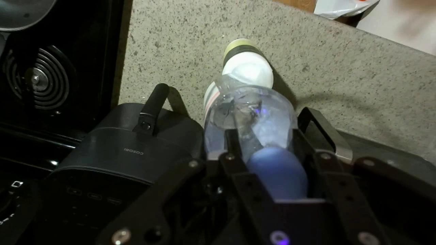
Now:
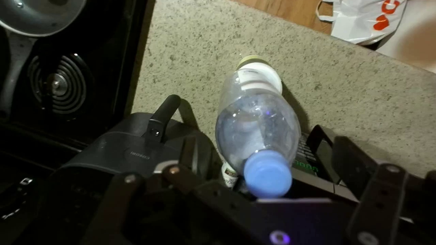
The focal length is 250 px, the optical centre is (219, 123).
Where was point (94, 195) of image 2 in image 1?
[93, 195]
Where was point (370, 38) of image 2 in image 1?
[354, 9]
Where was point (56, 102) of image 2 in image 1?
[37, 97]
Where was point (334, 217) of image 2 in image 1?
on the gripper
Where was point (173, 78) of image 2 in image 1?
[160, 65]
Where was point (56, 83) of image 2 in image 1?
[35, 77]
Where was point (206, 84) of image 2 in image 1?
[194, 70]
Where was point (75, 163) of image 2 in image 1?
[68, 166]
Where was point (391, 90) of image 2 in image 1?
[375, 68]
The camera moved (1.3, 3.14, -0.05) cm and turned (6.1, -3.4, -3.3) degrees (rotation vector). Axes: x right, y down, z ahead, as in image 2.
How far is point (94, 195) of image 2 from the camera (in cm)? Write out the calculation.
Match in image 1: (93, 195)
Lens distortion: small
Corrected for the turn = (93, 195) rotated by (-6.1, 3.4, 3.3) degrees = (102, 215)
Parallax in y = 215 - 195 = 20 px
Pixels from centre = 215 - 123 = 92 px
Depth = (focal length * move down - pixels from centre * move ahead) / parallax = (250 * 3.14 - 92 * (-0.05)) / 20 = (785 - (-4.6)) / 20 = 789.6 / 20 = 39.5 cm
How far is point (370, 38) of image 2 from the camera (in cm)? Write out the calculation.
Match in image 1: (354, 9)
Lens distortion: small
Corrected for the turn = (354, 9) rotated by (-6.1, 3.4, 3.3) degrees = (373, 45)
Parallax in y = 45 - 38 = 7 px, too small to triangulate
Estimated depth ≈ 111.3 cm
